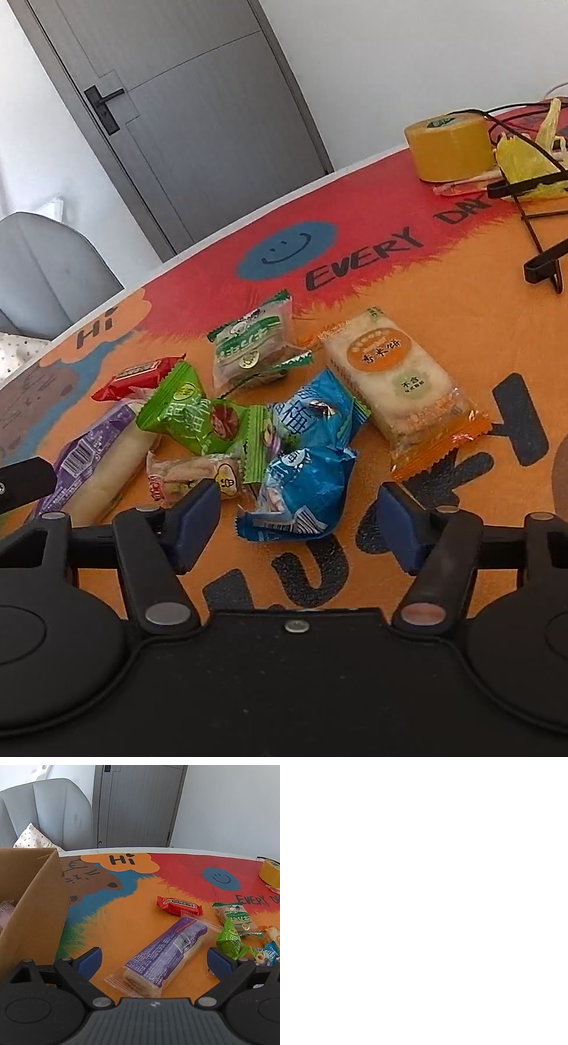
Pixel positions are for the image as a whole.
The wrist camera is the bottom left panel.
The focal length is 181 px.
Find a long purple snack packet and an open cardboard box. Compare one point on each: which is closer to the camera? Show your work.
Long purple snack packet: pixel (169, 950), depth ≈ 17.3 cm
Open cardboard box: pixel (28, 914), depth ≈ 10.7 cm
Depths: 10.7 < 17.3
Closer: open cardboard box
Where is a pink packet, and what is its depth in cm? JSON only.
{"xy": [2, 914], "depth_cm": 15.6}
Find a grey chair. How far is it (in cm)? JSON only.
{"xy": [40, 814], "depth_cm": 56.0}
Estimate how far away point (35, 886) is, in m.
0.116
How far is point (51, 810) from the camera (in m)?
0.578
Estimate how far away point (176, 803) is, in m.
1.595
